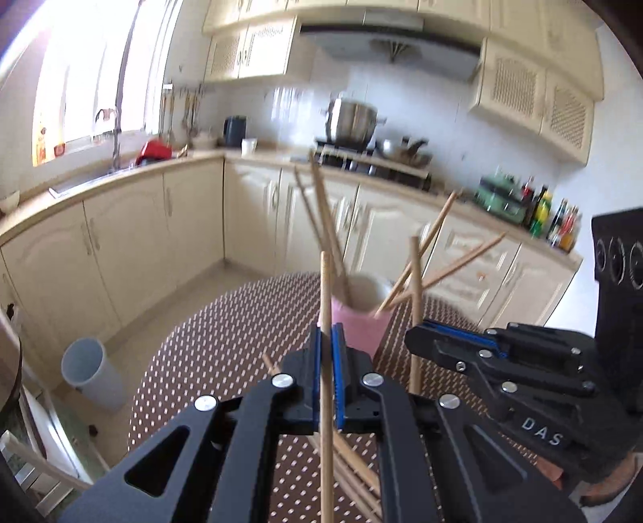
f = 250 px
Q1. Quick one: the pink cup at (x=362, y=326) nearer the lens than the wooden chopstick at (x=326, y=282)? Yes or no?
A1. no

Q2. Quick one: the surface at (x=484, y=191) nearer the lens than the surface at (x=353, y=296)? Yes or no?
A2. no

Q3. Quick one: the surface at (x=146, y=215) nearer the lens than the surface at (x=253, y=123)? Yes or no?
A3. yes

Q4. Quick one: the surface at (x=296, y=280) nearer the lens than the surface at (x=289, y=215)? Yes or no?
A4. yes

